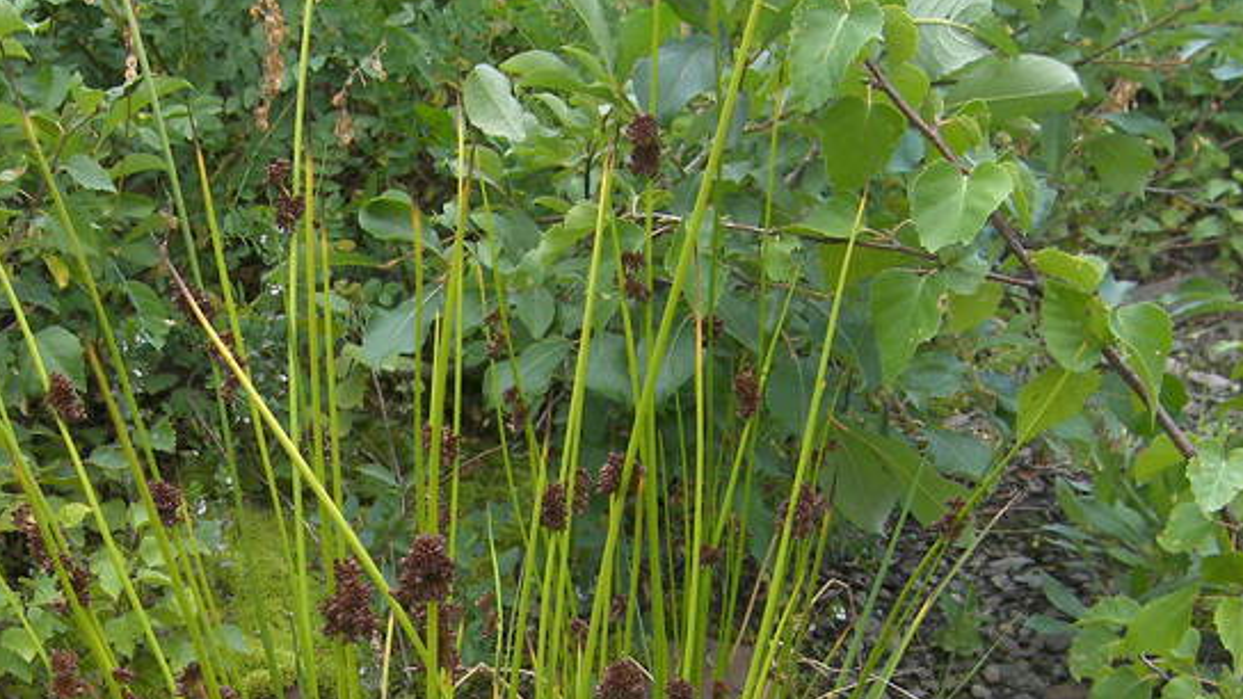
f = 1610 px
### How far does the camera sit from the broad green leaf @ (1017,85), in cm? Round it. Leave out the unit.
77

